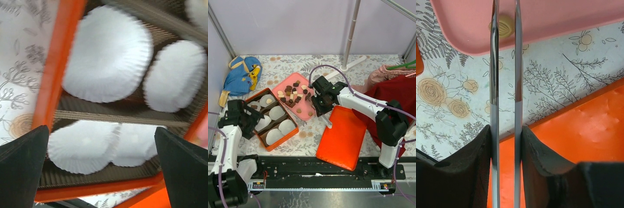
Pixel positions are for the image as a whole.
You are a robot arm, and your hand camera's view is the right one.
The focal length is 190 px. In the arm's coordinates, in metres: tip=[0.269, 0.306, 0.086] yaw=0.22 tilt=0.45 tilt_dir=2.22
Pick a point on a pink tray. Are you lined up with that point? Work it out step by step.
Pink tray: at (583, 16)
Where the gripper would land: (521, 90)
Error right in the image ≈ 0.056 m
Error up in the image ≈ 0.079 m
Image right, in the arm's axes = (cos(yaw), sin(yaw)) = (cos(0.22), sin(0.22)) = (0.976, 0.218)
Image up, in the arm's axes = (-sin(yaw), cos(yaw)) = (-0.218, 0.976)
Move = error right × image right + error up × image up = 0.056 × (0.976, 0.218) + 0.079 × (-0.218, 0.976) = (0.037, 0.089) m
New position = tip + move = (0.269, 0.306) + (0.037, 0.089) = (0.306, 0.395) m
Distance to move = √(0.037² + 0.089²) = 0.096 m
Lined up (within 0.02 m)? 0.096 ≥ 0.02, so no
